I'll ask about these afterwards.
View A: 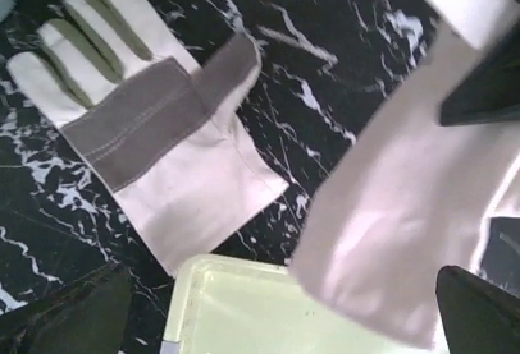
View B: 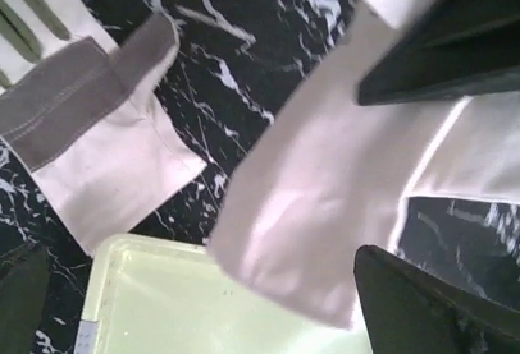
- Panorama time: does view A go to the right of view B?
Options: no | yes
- no
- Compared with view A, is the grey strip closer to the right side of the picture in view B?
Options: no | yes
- no
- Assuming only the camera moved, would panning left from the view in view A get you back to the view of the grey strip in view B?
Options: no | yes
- no
